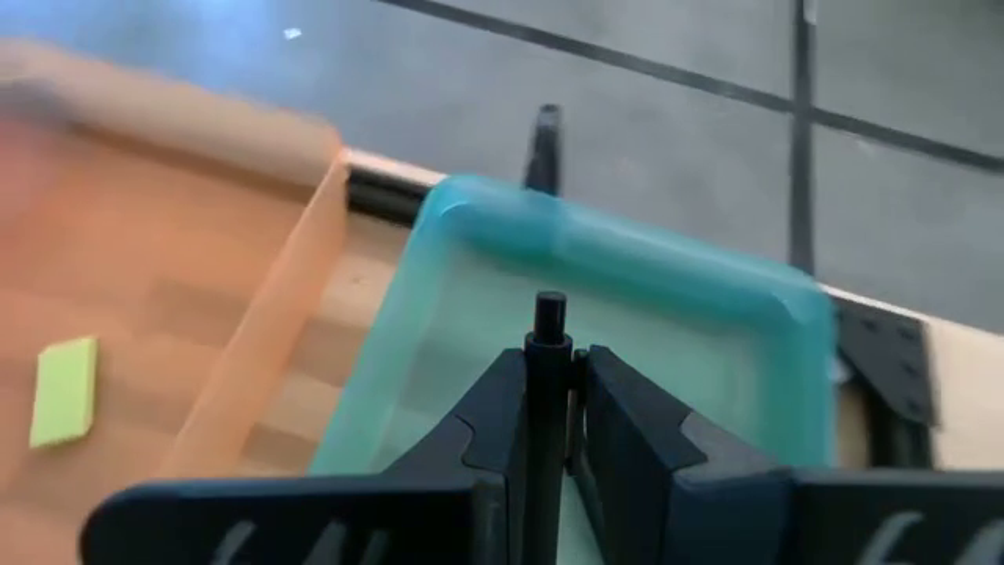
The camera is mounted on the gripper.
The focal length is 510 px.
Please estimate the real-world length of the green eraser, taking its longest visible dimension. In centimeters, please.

4.7 centimetres

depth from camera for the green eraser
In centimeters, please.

23.5 centimetres

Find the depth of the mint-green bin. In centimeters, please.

28.1 centimetres

